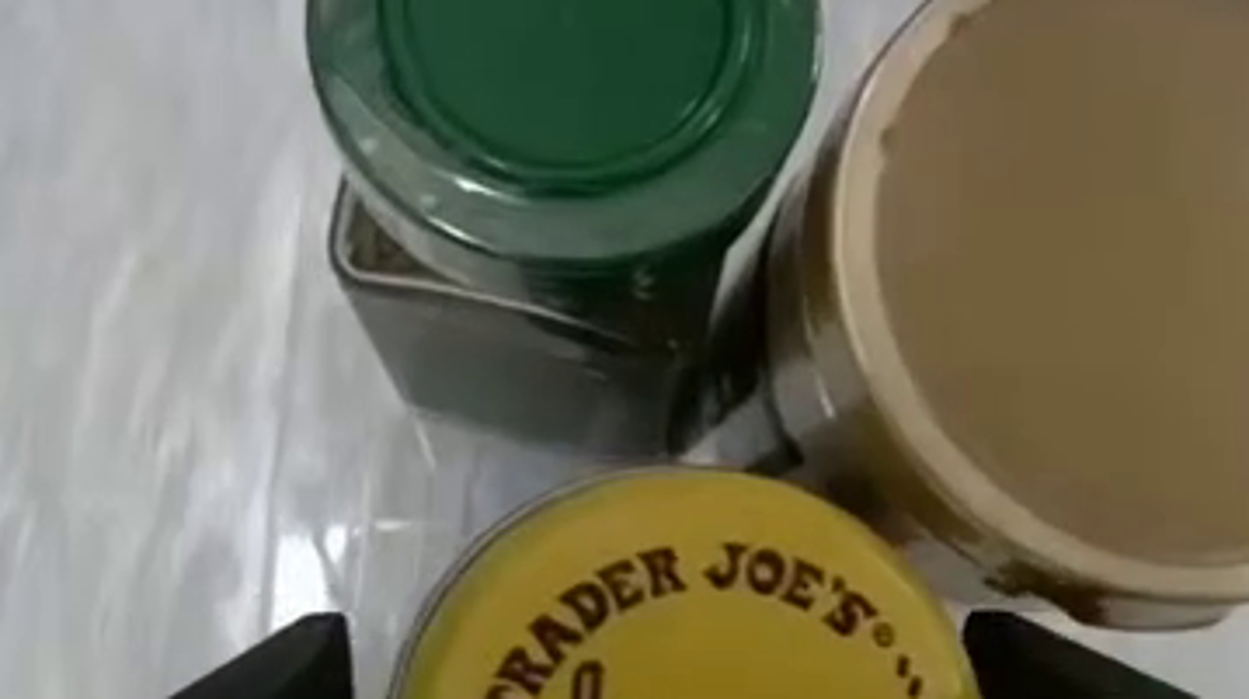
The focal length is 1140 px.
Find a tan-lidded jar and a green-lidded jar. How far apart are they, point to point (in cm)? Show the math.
Tan-lidded jar: pixel (1132, 300), depth ≈ 9.5 cm
Green-lidded jar: pixel (561, 1), depth ≈ 10.0 cm
Gap in the image plane ≈ 5.5 cm
Depth gap = 10.0 - 9.5 = 0.5 cm
Distance = √(gap in the image plane² + depth gap²) = √(5.5² + 0.5²) = 5.5 cm
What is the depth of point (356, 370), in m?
0.20
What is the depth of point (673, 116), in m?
0.10
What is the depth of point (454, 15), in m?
0.10
